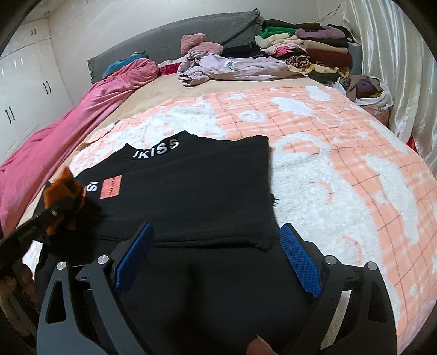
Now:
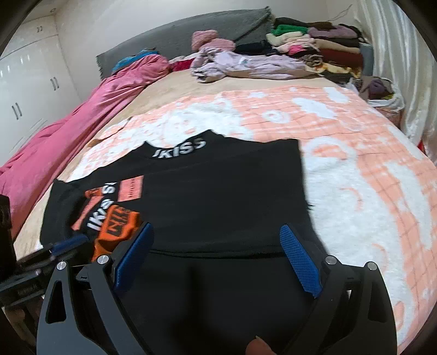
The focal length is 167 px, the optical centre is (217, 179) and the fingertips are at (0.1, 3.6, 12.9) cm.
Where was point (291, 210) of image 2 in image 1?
[255, 203]
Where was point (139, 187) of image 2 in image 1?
[118, 185]
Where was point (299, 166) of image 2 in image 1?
[267, 161]
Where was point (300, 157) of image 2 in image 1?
[269, 153]
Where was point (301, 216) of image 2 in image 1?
[266, 209]
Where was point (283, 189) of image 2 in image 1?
[247, 183]
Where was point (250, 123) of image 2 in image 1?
[226, 123]
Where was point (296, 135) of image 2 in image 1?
[268, 133]
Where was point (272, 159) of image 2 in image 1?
[240, 155]
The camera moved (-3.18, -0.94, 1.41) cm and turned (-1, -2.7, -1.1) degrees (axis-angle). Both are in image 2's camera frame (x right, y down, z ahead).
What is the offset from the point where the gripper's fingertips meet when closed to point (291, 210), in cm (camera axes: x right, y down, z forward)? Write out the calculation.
In image 1: (255, 203)
Lens distortion: too large to triangulate
Depth by eye ≈ 16.4 cm
Right of the camera ≈ 7.9 cm
Down from the camera ≈ 3.3 cm
Offset = (right, down, depth) − fingertips = (7.9, 3.3, 16.4) − (0.1, 3.6, 12.9) = (7.8, -0.3, 3.5) cm
If I closed now, would that point be between the fingertips? no
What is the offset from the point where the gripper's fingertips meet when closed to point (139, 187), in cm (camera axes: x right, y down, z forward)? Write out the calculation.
In image 1: (118, 185)
Lens distortion: too large to triangulate
Depth by eye ≈ 23.7 cm
Right of the camera ≈ -11.9 cm
Down from the camera ≈ 1.3 cm
Offset = (right, down, depth) − fingertips = (-11.9, 1.3, 23.7) − (0.1, 3.6, 12.9) = (-12.0, -2.3, 10.8) cm
If I closed now, would that point be between the fingertips? no
